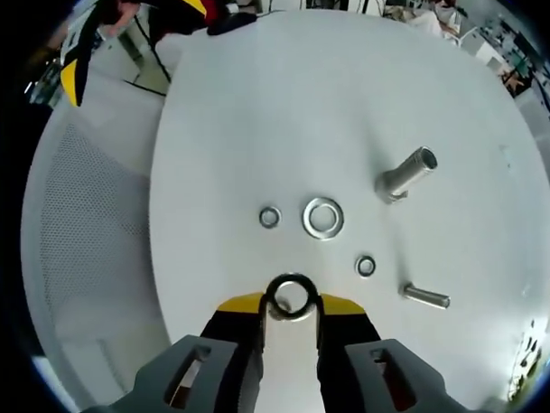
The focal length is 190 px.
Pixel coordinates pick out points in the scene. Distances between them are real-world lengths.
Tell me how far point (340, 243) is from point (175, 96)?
0.283 m

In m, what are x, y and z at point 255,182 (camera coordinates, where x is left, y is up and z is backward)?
(0.018, 0.022, -0.169)

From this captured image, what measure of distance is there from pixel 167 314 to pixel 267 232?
135 millimetres

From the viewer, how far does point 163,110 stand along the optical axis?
0.696ft

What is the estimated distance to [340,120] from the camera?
0.176m

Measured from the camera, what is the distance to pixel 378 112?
175 mm

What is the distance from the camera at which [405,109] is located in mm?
173

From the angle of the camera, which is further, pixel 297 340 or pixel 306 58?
pixel 306 58

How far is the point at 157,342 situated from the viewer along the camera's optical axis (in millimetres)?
142

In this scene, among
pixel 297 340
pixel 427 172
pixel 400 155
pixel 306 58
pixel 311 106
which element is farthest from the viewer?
pixel 306 58

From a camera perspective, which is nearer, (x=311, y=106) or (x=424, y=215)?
(x=424, y=215)

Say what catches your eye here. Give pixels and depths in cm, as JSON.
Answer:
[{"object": "thin small bolt", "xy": [426, 298], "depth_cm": 9.6}, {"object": "large steel washer", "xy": [291, 295], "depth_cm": 14.3}, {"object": "large upright bolt", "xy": [405, 175], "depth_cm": 11.3}]

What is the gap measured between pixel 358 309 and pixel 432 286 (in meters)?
0.122

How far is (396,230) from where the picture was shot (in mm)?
145

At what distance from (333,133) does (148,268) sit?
23.8 centimetres

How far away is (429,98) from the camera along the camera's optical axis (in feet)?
0.579

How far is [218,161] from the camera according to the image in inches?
7.06

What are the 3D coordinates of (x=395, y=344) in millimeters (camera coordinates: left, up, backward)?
(-44, -52, -47)
